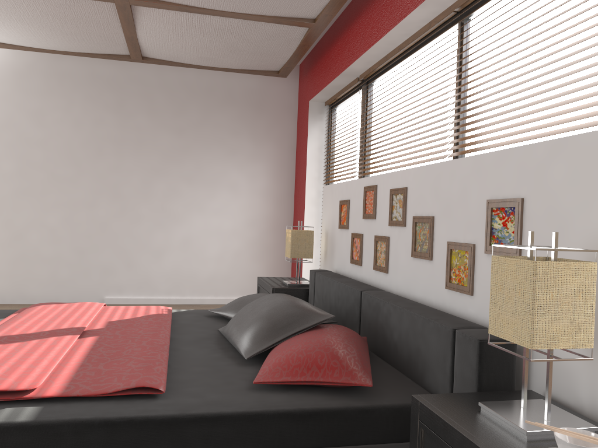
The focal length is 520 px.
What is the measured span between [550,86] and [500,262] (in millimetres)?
1130

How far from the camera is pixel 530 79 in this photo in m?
2.14

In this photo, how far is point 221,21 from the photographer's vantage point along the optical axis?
381cm

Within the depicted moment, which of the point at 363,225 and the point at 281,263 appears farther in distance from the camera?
the point at 281,263

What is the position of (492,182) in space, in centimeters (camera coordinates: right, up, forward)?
(71, 15, 191)

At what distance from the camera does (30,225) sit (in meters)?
5.02

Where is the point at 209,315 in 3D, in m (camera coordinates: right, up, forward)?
(-0.55, -0.56, 3.18)

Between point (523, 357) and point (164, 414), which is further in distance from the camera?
point (164, 414)

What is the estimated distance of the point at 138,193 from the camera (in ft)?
17.2

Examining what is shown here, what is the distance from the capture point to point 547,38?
2.06 metres

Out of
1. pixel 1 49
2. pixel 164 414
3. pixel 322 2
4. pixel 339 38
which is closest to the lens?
pixel 164 414

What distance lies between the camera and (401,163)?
3510 mm

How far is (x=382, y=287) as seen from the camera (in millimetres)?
2877

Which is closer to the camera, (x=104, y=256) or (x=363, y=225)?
(x=363, y=225)

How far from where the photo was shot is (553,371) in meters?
1.57

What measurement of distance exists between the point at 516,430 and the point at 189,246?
4443 millimetres

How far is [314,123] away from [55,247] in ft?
9.25

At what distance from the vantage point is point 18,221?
5.00 m

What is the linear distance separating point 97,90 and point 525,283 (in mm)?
4876

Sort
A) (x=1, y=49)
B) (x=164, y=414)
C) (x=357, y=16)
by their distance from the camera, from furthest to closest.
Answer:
(x=1, y=49) > (x=357, y=16) > (x=164, y=414)

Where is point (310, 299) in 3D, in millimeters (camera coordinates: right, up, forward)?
(81, -535, 3661)

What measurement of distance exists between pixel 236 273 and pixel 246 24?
2.61m

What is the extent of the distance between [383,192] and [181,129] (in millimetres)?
3057
